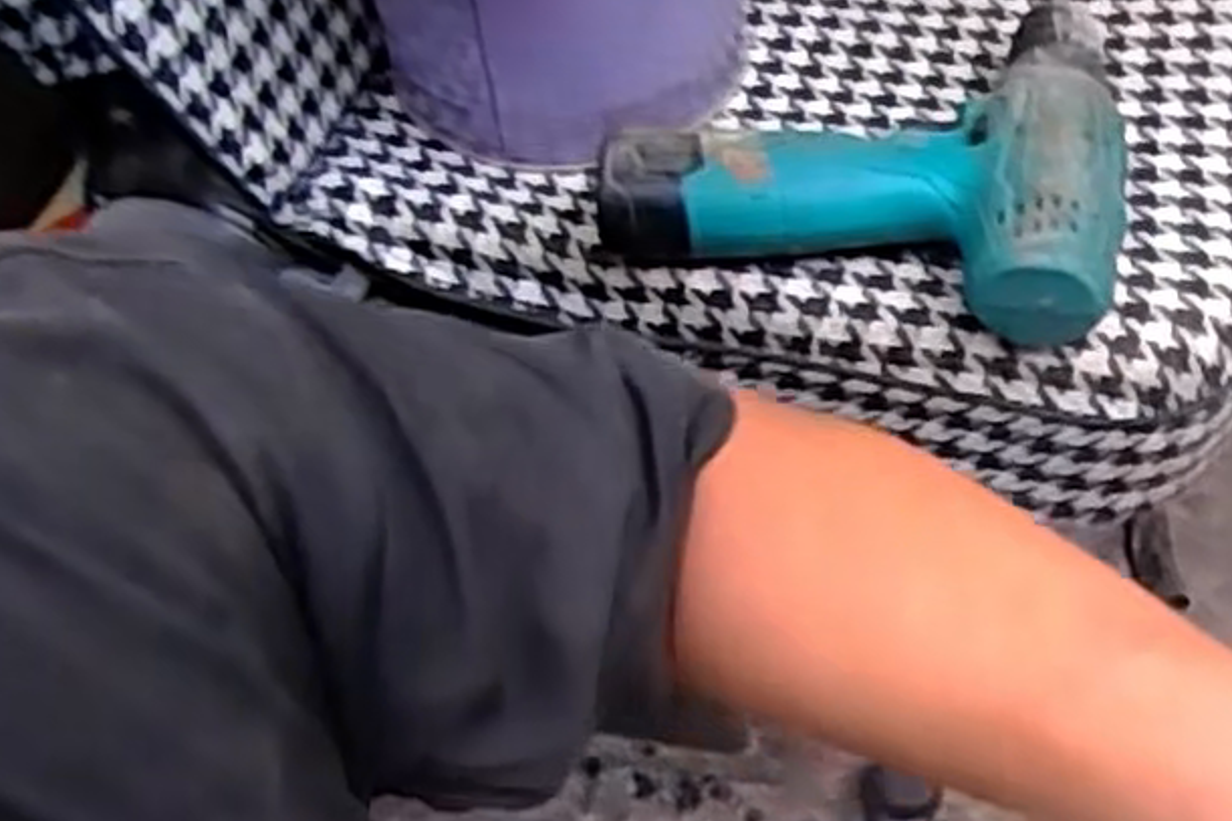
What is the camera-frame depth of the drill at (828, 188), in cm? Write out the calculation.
Edge pixels: (603, 245), (1110, 81)
True size across the view ≈ 21.2 cm
Apparent size = √((1110 − 603)² + (245 − 81)²) = 533 px
Focal length ≈ 1440 px
Depth = focal length × true size / apparent size = 1440 × 21.2 / 533 = 57.3 cm
